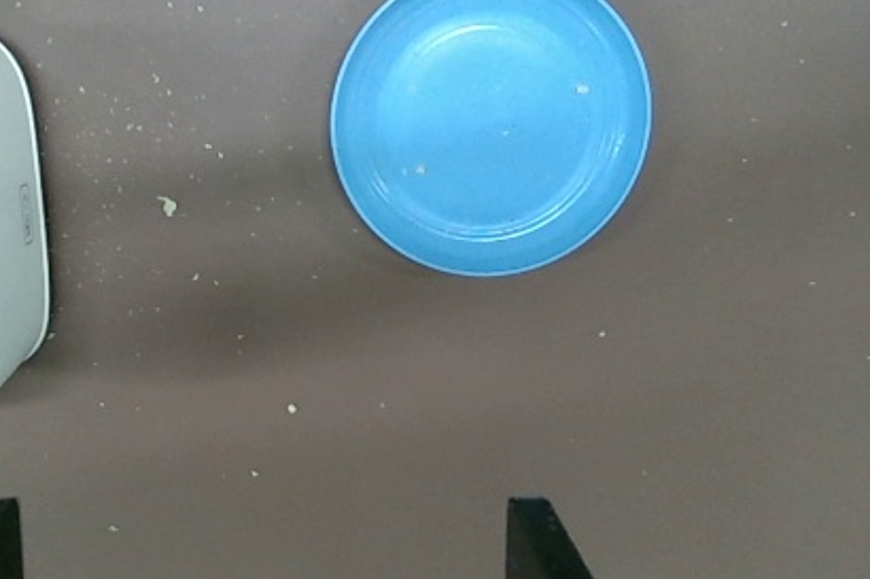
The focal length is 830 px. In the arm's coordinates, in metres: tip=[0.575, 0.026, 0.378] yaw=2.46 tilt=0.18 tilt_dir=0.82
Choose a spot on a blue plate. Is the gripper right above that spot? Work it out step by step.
Blue plate: at (493, 90)
Spot straight below the gripper: (310, 143)
Offset right in the picture ≈ 0.117 m
Offset up in the picture ≈ 0.033 m
Picture right, in the arm's axes = (cos(yaw), sin(yaw)) = (cos(2.46), sin(2.46)) = (-0.777, 0.630)
Picture up, in the arm's axes = (-sin(yaw), cos(yaw)) = (-0.630, -0.777)
Move = offset right × picture right + offset up × picture up = 0.117 × (-0.777, 0.630) + 0.033 × (-0.630, -0.777) = (-0.112, 0.048) m
Goal = tip + move = (0.575, 0.026) + (-0.112, 0.048) = (0.463, 0.074) m
Distance to move = √((-0.112)² + 0.048²) = 0.122 m
Lined up (within 0.02 m)? 0.122 ≥ 0.02, so no
